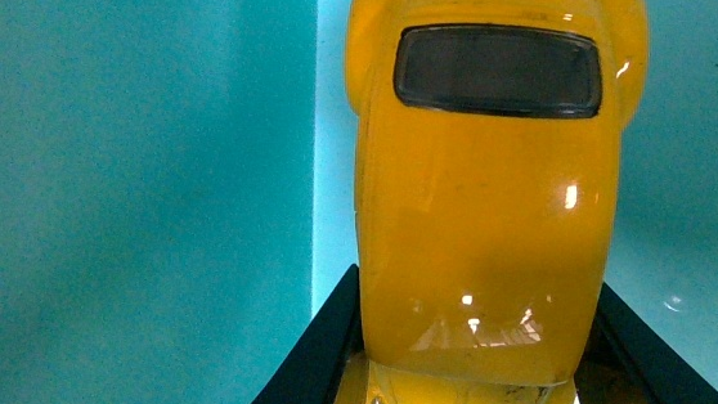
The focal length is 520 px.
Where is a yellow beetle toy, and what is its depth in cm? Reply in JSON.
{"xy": [488, 218], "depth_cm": 6.8}
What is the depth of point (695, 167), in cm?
13.1
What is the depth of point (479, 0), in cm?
7.0
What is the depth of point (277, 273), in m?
0.147
